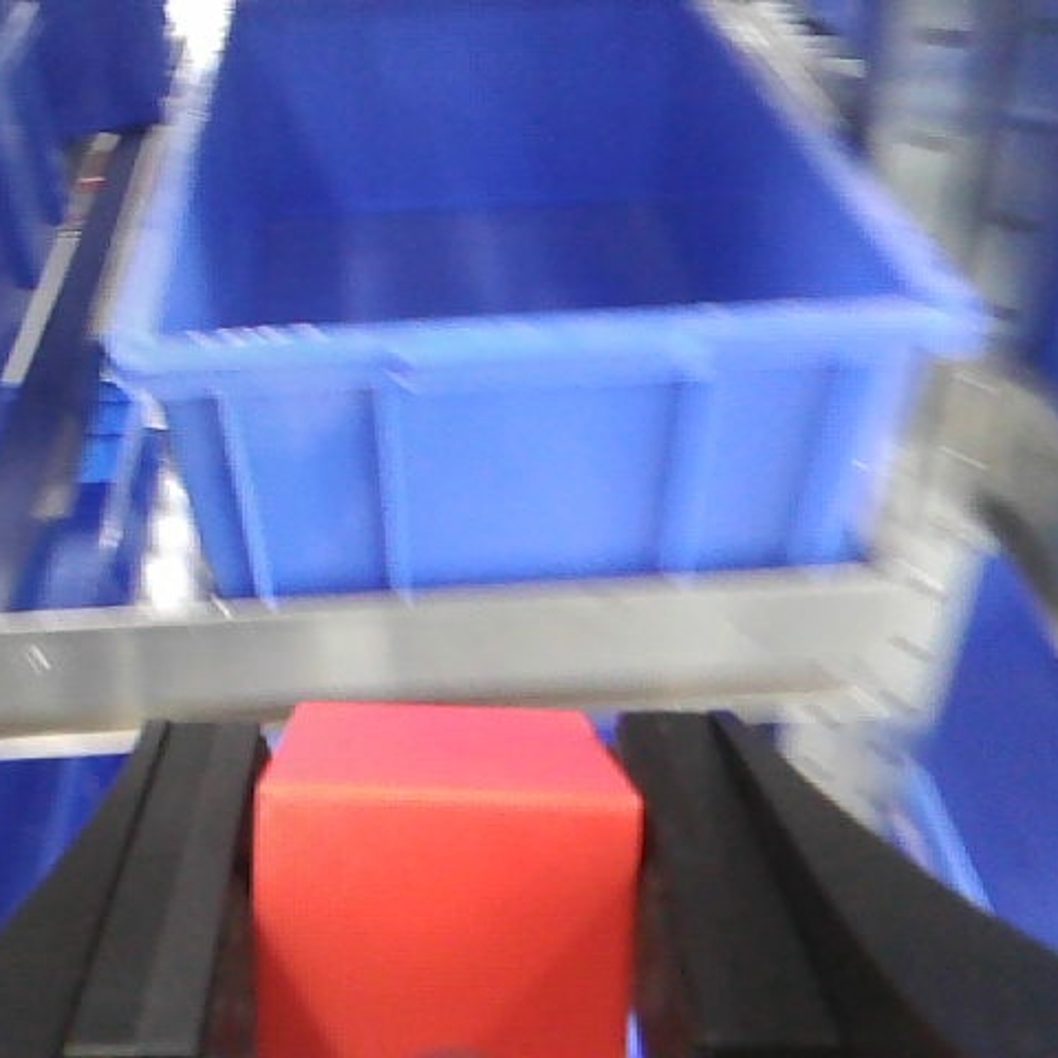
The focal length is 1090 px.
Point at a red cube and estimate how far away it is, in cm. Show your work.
Position in the image: (448, 882)
Opposite edges: (254, 880), (638, 880)
Size in the image = 638 - 254 = 384 px
Physical size ≈ 3.4 cm
Distance from the camera = focal length · physical size / size in the image = 1090 · 3.4 / 384 = 9.7 cm
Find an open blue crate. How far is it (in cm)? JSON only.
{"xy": [523, 287], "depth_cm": 79.2}
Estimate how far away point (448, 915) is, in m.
0.096
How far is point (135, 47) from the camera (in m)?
0.929
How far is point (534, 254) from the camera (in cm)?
83.0
